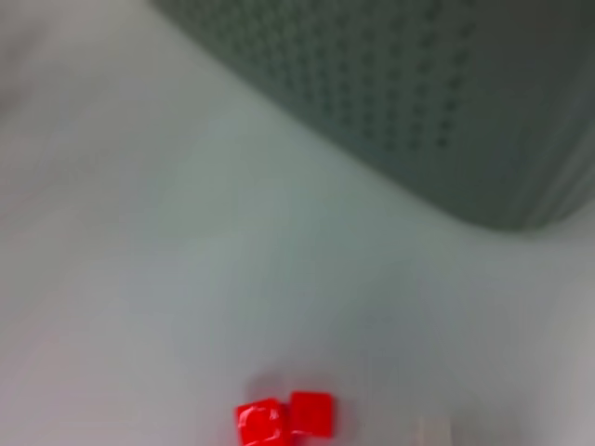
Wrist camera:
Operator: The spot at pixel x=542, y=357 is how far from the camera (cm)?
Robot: 22.0 centimetres
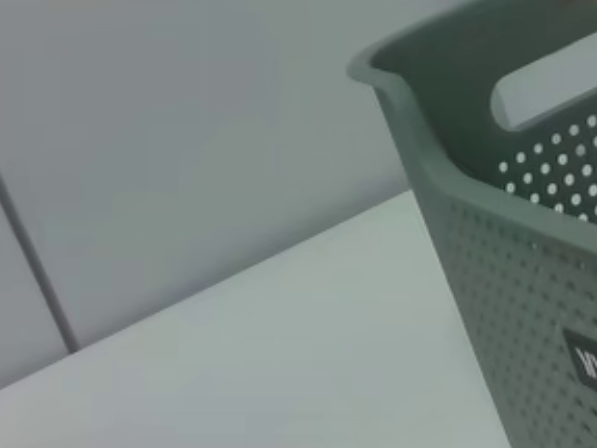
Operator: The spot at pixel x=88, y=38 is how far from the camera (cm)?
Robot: 87.3 centimetres
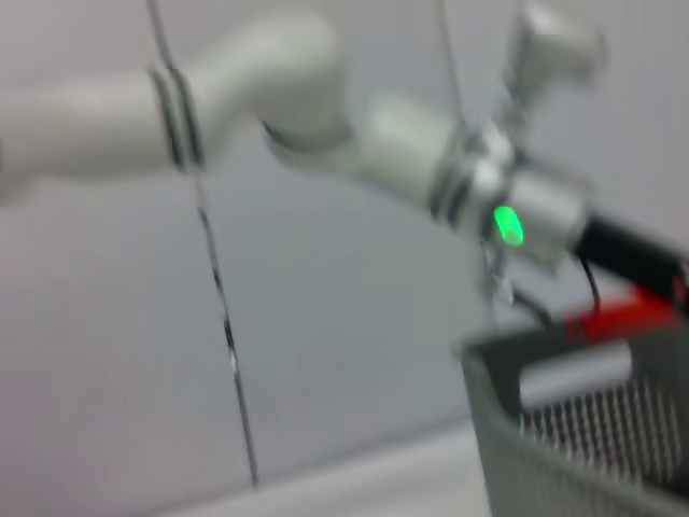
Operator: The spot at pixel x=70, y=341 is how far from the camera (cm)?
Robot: 81.3 centimetres
